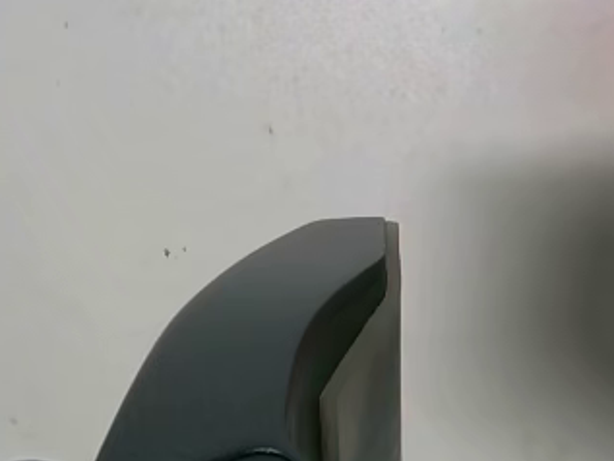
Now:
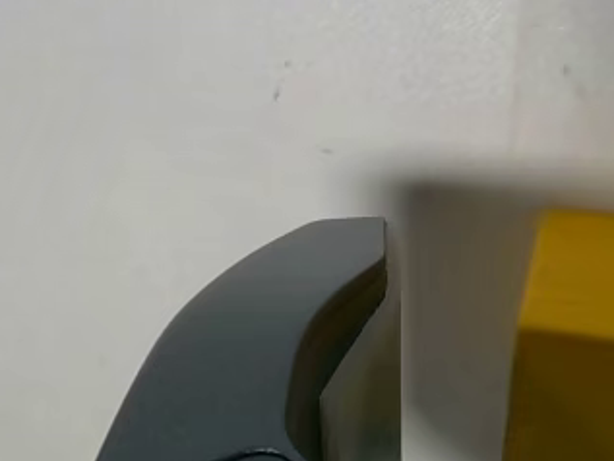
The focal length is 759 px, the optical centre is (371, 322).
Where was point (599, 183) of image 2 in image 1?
out of view
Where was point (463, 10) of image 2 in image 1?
out of view
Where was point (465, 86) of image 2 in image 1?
out of view
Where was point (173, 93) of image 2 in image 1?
out of view
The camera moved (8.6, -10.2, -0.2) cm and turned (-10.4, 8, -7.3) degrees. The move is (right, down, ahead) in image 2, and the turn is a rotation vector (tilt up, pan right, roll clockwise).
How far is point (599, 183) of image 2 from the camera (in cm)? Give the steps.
Same point in image 1: out of view, so can't triangulate
Depth by eye ≈ 13.7 cm
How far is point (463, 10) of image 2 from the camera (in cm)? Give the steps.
Same point in image 1: out of view, so can't triangulate
Depth by eye ≈ 12.5 cm
